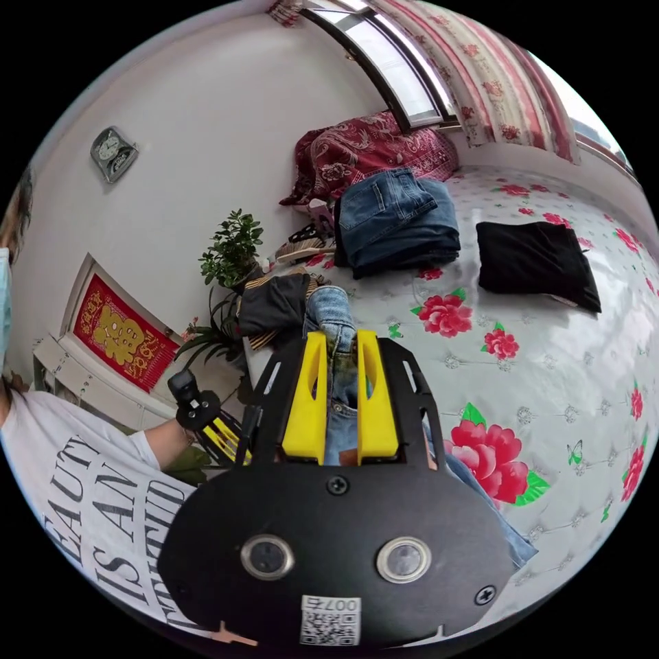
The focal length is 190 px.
Question: distance camera the point at <388, 307>
(in centimeters) Use a full sentence.
Answer: The depth at the point at <388, 307> is 49.4 cm.

Question: Which is the closer of the two, the point at <381, 286> or the point at <200, 226>? Use a full sentence.
Answer: Checking the point at <381, 286> against the point at <200, 226>, the one with less depth is the point at <381, 286>.

Question: Now determine: the point at <338, 257> or the point at <243, 259>, which is farther from the camera? Use a full sentence.
Answer: Of the point at <338, 257> and the point at <243, 259>, the camera is farther from the point at <243, 259>.

Question: Relative to the camera, is the point at <230, 185> farther off than the point at <487, 279>?
Answer: yes

Question: Taking depth into account, what's the distance between the point at <200, 226> and the point at <230, 185>, in centimeters? Use a full sentence.
Answer: The point at <200, 226> and the point at <230, 185> sit about 30.8 cm from each other.

